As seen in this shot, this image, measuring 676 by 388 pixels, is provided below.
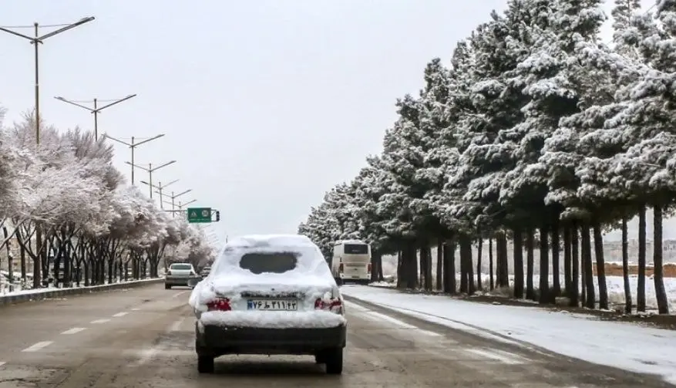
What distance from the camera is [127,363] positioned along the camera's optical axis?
14500 millimetres

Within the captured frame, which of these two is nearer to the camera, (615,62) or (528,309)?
(615,62)

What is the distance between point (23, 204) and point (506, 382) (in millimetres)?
38372

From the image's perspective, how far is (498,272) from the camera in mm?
61406

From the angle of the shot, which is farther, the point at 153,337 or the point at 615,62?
the point at 615,62

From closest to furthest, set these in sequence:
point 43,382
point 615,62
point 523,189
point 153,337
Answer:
1. point 43,382
2. point 153,337
3. point 615,62
4. point 523,189

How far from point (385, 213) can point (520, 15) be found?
25.9 m

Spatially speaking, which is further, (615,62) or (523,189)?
(523,189)

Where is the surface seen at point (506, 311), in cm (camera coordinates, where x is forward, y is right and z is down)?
(3225, 486, 338)

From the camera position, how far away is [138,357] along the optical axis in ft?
50.7

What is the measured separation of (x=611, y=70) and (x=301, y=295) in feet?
49.4

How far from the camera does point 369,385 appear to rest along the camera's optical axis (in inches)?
480

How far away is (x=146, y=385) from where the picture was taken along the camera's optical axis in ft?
39.2

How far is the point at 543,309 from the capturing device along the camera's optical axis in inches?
1363

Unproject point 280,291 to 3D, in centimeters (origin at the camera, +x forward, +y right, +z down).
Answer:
(1293, -66, 112)

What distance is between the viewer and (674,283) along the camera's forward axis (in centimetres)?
7706

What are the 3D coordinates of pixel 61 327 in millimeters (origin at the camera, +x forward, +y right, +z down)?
(23344, -5772, 2782)

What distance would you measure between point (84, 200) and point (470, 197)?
24609 millimetres

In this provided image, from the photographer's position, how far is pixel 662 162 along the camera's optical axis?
24.7 m

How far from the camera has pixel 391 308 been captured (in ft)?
117

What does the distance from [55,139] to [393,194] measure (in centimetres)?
1939

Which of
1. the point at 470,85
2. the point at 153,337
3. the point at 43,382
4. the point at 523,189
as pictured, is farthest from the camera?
the point at 470,85

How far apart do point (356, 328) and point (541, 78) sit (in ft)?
53.9
